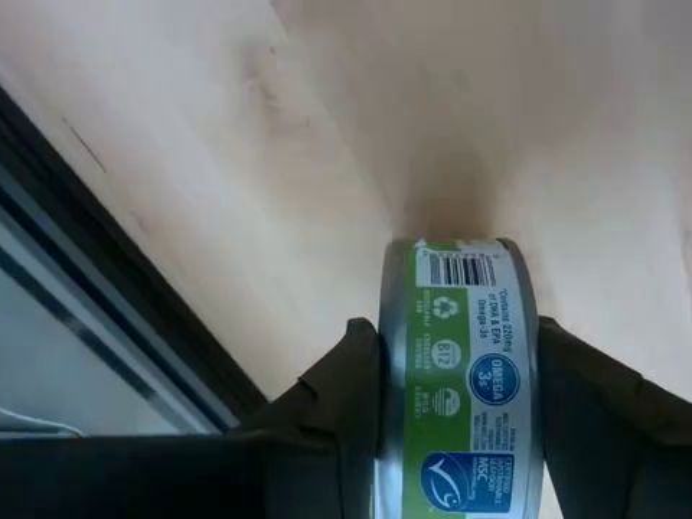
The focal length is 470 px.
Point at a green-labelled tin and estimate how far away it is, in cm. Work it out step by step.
Pixel: (459, 459)
Opposite edges: (388, 379), (535, 379)
Size in the image = 535 - 388 = 147 px
Real size: about 2.8 cm
Distance = focal length * real size / size in the image = 470 * 2.8 / 147 = 9.0 cm
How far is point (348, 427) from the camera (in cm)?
6.4
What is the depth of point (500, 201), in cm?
15.2
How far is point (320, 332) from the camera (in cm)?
19.5
